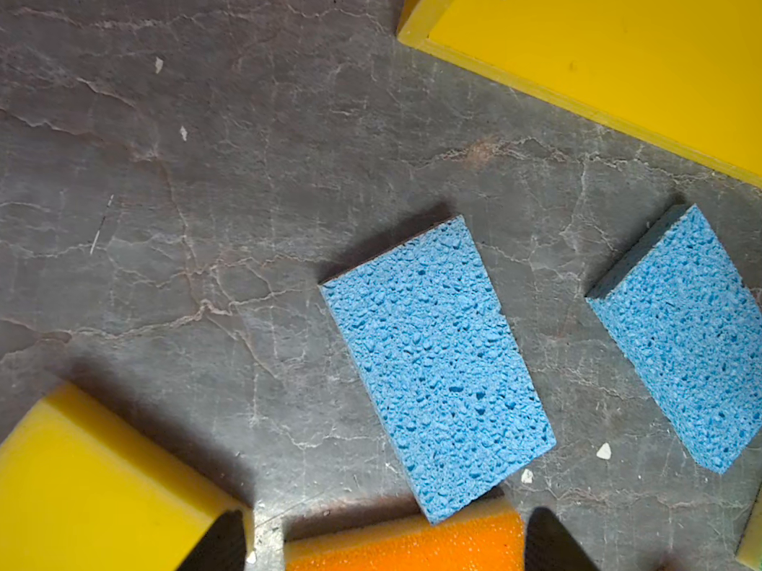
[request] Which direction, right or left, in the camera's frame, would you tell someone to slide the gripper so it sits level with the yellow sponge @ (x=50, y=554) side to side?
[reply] Left
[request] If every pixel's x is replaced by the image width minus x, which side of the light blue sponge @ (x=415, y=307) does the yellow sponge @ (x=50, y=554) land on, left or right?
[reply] Right
